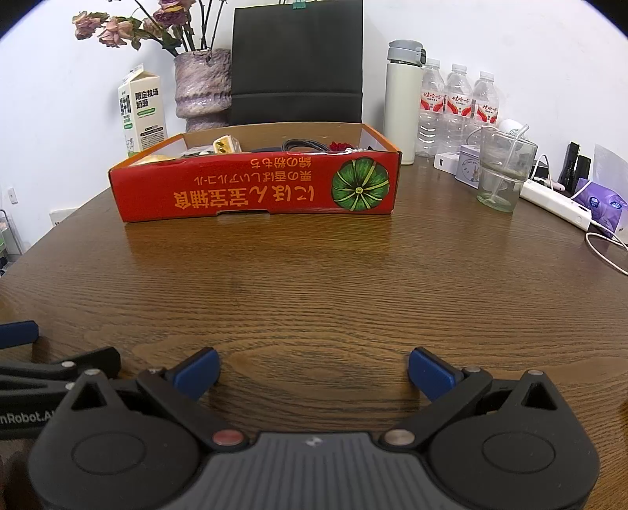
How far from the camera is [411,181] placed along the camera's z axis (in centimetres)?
40.4

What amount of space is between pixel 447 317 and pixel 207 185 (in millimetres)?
252

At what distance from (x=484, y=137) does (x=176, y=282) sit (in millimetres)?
402

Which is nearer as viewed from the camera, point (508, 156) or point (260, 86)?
point (508, 156)

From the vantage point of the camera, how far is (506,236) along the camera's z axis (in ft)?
0.92

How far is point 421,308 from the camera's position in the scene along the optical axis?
0.19 m

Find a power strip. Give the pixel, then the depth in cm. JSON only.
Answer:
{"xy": [557, 204], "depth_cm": 34.2}

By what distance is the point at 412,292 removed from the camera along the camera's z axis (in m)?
0.20

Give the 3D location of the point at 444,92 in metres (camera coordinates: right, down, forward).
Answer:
(0.264, -0.389, 0.461)

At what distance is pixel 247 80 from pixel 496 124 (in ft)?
1.72

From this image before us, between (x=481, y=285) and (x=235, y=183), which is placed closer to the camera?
(x=481, y=285)

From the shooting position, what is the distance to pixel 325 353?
0.527 feet

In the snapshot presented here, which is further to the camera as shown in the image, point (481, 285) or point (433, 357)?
point (481, 285)

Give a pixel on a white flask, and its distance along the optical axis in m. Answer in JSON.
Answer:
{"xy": [402, 101], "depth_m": 0.408}

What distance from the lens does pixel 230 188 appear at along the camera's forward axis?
277 mm

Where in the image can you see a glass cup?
[502, 169]

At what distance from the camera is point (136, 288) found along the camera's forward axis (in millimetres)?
204

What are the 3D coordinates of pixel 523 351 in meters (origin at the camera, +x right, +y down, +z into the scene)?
(0.139, 0.046, 0.155)

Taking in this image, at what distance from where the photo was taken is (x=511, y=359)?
0.493 ft

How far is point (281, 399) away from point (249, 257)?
13.2 centimetres
